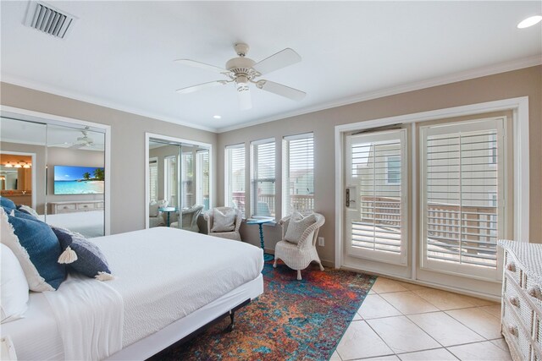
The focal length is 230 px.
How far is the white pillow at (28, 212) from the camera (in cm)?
196.8
